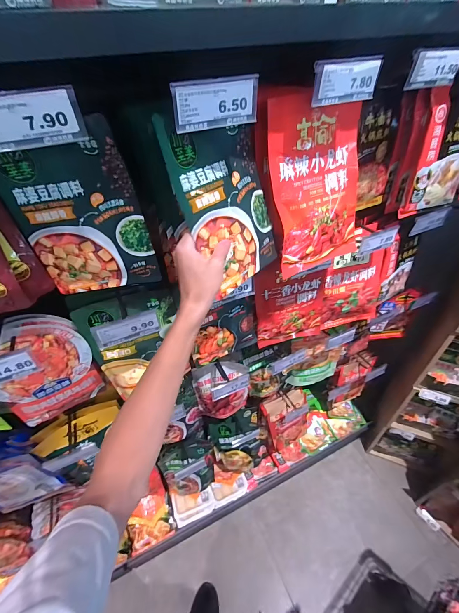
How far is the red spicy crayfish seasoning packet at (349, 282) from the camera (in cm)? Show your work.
Edge pixels: (359, 227), (347, 323)
Real span ≈ 24.2 cm
Span in the image = sqrt((359 - 347)^2 + (323 - 227)^2) = 97 px
Focal length ≈ 290 px
Depth = focal length * real span / span in the image = 290 * 24.2 / 97 = 72.4 cm
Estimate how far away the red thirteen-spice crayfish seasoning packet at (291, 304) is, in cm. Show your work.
Edge pixels: (277, 260), (277, 343)
Real span ≈ 19.9 cm
Span in the image = 343 - 260 = 83 px
Depth = focal length * real span / span in the image = 290 * 19.9 / 83 = 69.5 cm
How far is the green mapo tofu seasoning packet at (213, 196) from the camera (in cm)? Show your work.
Edge pixels: (167, 116), (221, 301)
Real span ≈ 27.3 cm
Span in the image = sqrt((221 - 167)^2 + (301 - 116)^2) = 193 px
Depth = focal length * real span / span in the image = 290 * 27.3 / 193 = 41.0 cm
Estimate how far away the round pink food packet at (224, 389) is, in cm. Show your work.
Edge pixels: (221, 361), (221, 419)
Real span ≈ 17.7 cm
Span in the image = 419 - 361 = 58 px
Depth = focal length * real span / span in the image = 290 * 17.7 / 58 = 88.5 cm
